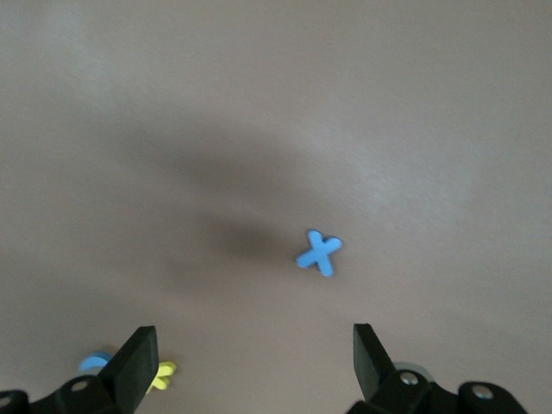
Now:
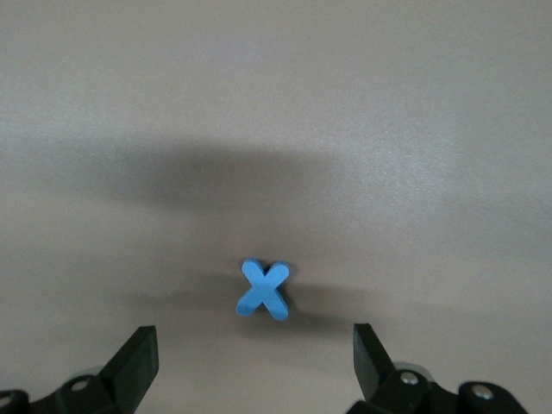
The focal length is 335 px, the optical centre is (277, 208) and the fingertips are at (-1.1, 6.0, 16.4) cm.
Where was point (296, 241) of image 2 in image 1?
[350, 226]
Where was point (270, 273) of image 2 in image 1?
[327, 243]
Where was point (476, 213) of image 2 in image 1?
[474, 236]
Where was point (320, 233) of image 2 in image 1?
[368, 224]
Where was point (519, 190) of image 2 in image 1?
[507, 228]
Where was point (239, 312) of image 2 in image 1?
[297, 263]
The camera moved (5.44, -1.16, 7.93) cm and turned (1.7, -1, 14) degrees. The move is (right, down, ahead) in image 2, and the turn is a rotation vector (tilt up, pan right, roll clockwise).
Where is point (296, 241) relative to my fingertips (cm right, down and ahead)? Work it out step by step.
Match in image 1: (350, 226)
Lens distortion: small
Corrected for the turn = (350, 226) rotated by (-1.7, 1, -14) degrees = (360, 217)
Parallax in x = 360 - 296 = 64 px
Pixels from centre = 360 - 277 = 83 px
Depth = (focal length · move right - pixels from centre · move ahead) / parallax = (335 · 5.44 - 83 · 7.93) / 64 = (1822.4 - 658.19) / 64 = 1164.21 / 64 = 18.2 cm
Right of the camera = (x - centre x) · depth / focal length = (296 - 277) · 18.2 / 335 = 1.0 cm
Down from the camera = (y - centre y) · depth / focal length = (241 - 208) · 18.2 / 335 = 1.8 cm
Offset = (right, down, depth) - fingertips = (1.0, 1.8, 18.2) - (-1.1, 6.0, 16.4) = (2.1, -4.2, 1.8) cm
Would closing now pinch that exact spot? no
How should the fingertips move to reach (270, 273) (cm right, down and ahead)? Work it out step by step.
Match in image 1: (327, 243)
Lens distortion: small
Corrected for the turn = (327, 243) rotated by (-1.7, 1, -14) degrees = (341, 239)
Parallax in x = 341 - 270 = 71 px
Pixels from centre = 341 - 277 = 64 px
Depth = (focal length · move right - pixels from centre · move ahead) / parallax = (335 · 5.44 - 64 · 7.93) / 71 = (1822.4 - 507.52) / 71 = 1314.88 / 71 = 18.5 cm
Right of the camera = (x - centre x) · depth / focal length = (270 - 277) · 18.5 / 335 = -0.4 cm
Down from the camera = (y - centre y) · depth / focal length = (273 - 208) · 18.5 / 335 = 3.6 cm
Offset = (right, down, depth) - fingertips = (-0.4, 3.6, 18.5) - (-1.1, 6.0, 16.4) = (0.7, -2.4, 2.1) cm
Would closing now pinch that exact spot? no
